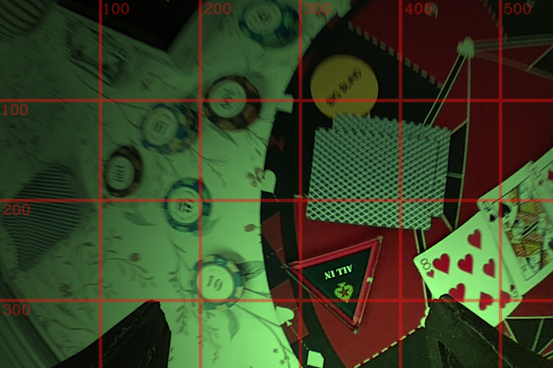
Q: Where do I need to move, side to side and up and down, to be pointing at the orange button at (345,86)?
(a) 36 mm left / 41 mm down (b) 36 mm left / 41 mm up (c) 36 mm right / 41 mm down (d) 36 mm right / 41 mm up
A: d
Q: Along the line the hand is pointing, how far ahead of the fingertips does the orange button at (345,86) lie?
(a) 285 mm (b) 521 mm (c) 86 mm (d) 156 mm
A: d
